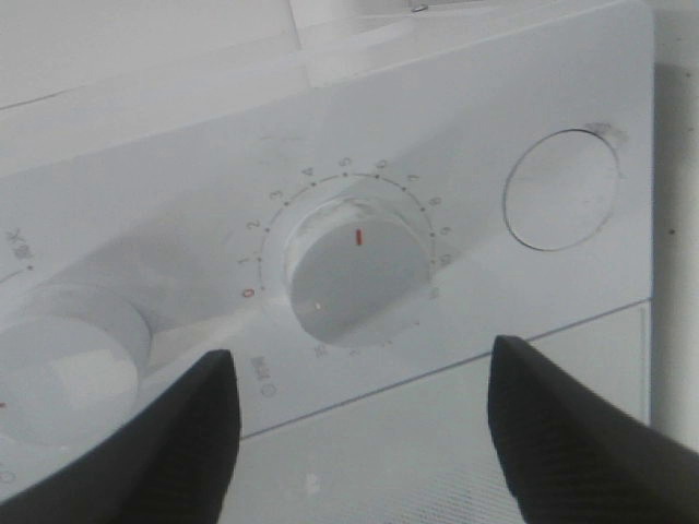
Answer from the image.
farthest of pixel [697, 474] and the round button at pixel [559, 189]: The round button at pixel [559, 189]
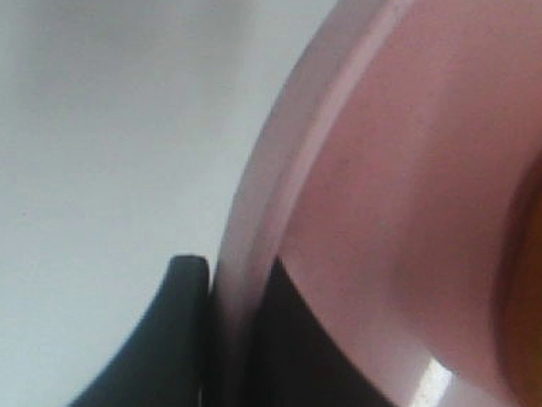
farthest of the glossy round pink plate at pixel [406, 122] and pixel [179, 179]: Pixel [179, 179]
